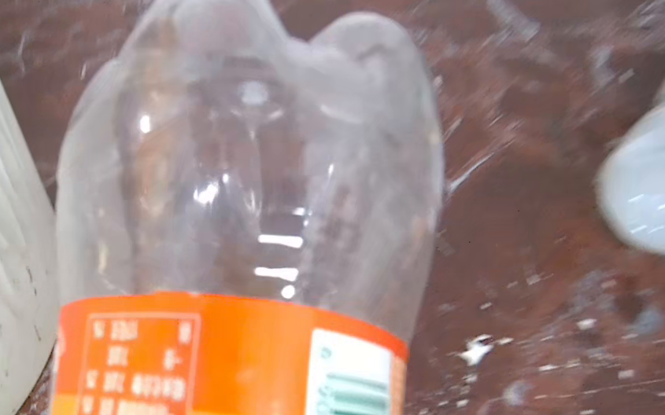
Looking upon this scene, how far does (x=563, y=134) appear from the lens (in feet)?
1.14

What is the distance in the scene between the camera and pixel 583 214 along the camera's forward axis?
317 millimetres

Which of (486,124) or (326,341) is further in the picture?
(486,124)

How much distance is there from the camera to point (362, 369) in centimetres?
6.5

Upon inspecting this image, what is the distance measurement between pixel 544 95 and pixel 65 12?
0.33m

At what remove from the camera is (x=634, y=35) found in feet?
1.32

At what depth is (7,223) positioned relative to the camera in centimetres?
18.6

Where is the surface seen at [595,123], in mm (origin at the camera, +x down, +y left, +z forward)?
(-38, -136, 355)

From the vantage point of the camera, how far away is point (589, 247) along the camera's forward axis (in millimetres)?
305

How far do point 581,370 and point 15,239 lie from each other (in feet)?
0.82

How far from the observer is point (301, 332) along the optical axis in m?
0.06

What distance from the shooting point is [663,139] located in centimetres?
27.5

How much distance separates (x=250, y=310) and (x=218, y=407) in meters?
0.01

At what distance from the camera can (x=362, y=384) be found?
0.212 feet

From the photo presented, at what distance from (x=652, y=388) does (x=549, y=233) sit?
0.08 metres

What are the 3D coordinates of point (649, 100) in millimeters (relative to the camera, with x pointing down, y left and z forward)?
(-50, -166, 369)

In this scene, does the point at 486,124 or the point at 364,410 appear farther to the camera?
the point at 486,124

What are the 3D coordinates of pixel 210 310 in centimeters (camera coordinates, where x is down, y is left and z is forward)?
(1.1, 1.4, 5.7)

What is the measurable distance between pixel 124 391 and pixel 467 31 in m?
0.38

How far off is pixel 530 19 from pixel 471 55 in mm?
49

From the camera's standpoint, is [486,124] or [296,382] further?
[486,124]
